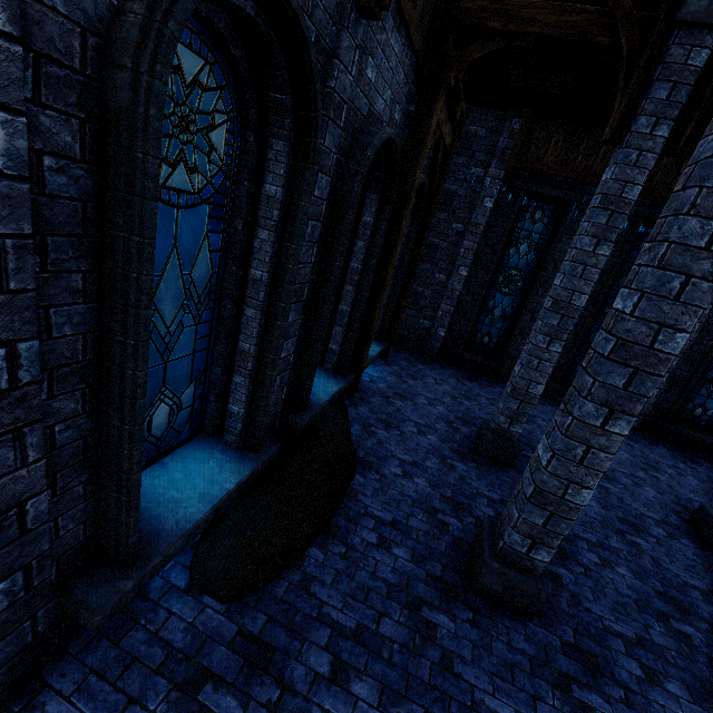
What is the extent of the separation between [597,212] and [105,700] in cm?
764

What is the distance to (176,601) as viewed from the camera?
10.5 ft

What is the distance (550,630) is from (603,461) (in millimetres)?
2093

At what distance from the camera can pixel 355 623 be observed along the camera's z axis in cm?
343

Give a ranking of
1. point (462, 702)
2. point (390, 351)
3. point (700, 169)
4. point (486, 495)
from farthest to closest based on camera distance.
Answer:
point (390, 351), point (486, 495), point (462, 702), point (700, 169)

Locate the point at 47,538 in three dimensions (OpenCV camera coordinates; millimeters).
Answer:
(-1929, 1137, 2225)

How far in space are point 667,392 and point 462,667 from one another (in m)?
10.4

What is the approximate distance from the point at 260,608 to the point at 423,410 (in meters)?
5.45

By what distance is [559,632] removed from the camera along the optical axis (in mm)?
3906

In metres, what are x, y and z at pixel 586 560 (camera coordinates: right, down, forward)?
(3.24, 2.88, 5.02)

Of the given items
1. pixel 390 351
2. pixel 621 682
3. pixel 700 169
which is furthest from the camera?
pixel 390 351

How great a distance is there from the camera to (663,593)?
4.84m

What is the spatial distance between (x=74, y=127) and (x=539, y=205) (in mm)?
11033

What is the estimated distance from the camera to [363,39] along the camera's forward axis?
3.78 meters

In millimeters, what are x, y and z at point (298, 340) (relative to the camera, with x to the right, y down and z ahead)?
(-816, -226, 4977)

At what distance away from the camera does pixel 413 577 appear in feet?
13.3

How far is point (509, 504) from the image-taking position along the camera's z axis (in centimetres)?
412

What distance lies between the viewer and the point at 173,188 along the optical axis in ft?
8.96

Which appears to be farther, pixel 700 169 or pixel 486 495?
pixel 486 495

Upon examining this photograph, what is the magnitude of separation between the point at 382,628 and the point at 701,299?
4.00 m

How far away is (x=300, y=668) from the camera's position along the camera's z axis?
298cm

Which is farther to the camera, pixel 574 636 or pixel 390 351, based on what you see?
pixel 390 351

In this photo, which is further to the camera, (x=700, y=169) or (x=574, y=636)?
(x=574, y=636)
